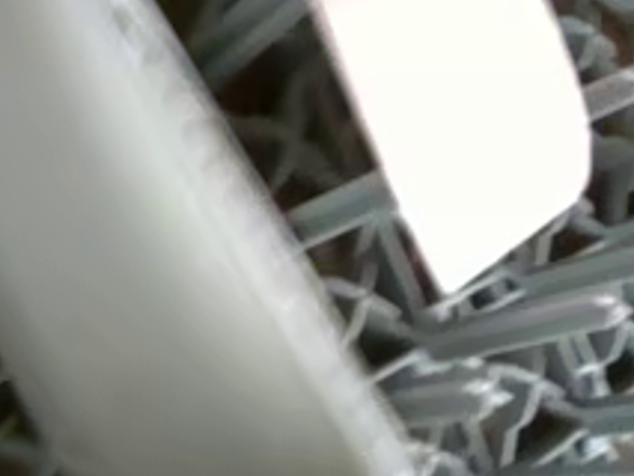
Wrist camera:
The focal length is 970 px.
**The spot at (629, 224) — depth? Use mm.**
366 millimeters

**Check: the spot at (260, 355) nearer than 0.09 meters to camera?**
no

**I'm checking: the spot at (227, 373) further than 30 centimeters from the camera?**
no

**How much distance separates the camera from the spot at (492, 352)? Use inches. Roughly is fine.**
12 inches

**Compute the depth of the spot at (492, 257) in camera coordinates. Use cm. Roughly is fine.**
24 centimeters

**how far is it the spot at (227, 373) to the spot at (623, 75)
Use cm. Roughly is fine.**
30 centimeters

